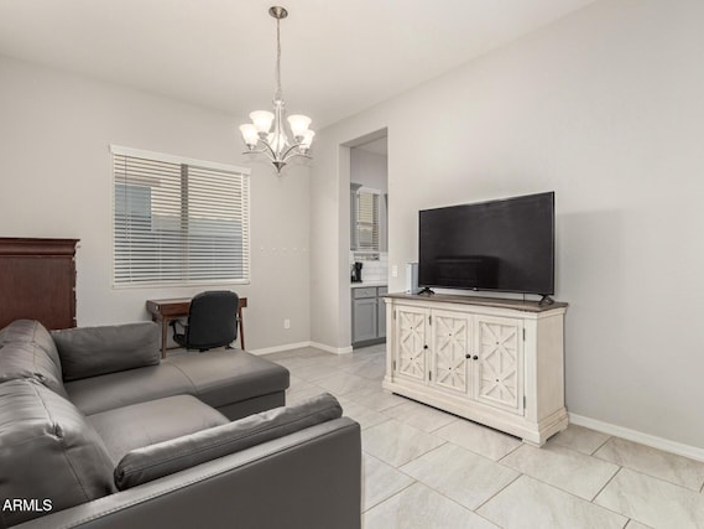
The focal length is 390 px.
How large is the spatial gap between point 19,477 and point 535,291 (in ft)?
9.48

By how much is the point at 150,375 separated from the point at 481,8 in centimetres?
343

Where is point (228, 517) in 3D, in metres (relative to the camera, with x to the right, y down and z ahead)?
(-0.32, 0.65, 1.02)

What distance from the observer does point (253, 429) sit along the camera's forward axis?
3.96 feet

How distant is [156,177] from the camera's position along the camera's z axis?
4406mm

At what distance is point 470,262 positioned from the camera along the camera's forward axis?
3.33 m

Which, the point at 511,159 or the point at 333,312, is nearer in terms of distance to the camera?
the point at 511,159

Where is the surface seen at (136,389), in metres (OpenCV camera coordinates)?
(-1.26, 0.73, 2.34)

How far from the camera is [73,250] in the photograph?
3.08 meters

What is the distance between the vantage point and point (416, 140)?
13.4ft

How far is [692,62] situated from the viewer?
2401mm

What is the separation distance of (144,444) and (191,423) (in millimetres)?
240

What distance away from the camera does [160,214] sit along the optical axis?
175 inches

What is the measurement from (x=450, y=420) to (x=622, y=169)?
86.4 inches

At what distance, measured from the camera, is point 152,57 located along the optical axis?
3587 mm

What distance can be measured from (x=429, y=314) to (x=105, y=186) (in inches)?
138

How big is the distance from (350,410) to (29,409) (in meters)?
2.51

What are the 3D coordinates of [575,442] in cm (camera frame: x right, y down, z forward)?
(152, 121, 264)

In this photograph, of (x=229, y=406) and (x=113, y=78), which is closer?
(x=229, y=406)

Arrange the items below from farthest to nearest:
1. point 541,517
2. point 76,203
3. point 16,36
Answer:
1. point 76,203
2. point 16,36
3. point 541,517

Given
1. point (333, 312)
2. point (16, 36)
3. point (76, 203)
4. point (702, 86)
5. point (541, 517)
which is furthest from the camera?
point (333, 312)

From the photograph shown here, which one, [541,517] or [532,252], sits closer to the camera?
[541,517]

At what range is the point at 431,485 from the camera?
2163mm
